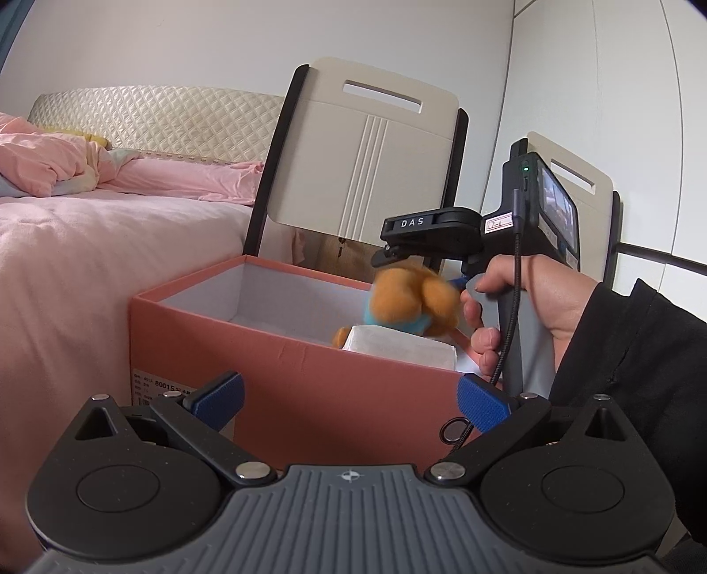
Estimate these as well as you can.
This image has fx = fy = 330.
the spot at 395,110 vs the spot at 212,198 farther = the spot at 212,198
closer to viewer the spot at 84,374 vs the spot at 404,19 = the spot at 84,374
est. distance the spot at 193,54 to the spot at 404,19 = 1008 mm
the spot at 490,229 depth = 212 mm
